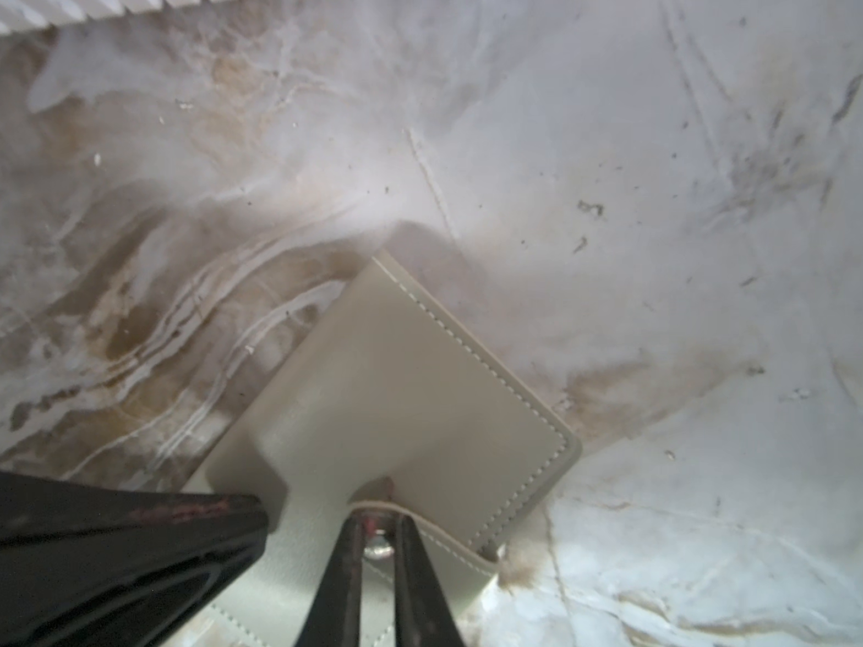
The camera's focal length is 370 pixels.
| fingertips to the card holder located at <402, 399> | 3.4 cm |
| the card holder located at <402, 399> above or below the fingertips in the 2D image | above |
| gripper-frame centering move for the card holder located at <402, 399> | 0.5 cm right, then 2.9 cm up |
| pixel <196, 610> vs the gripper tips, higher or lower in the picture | lower |
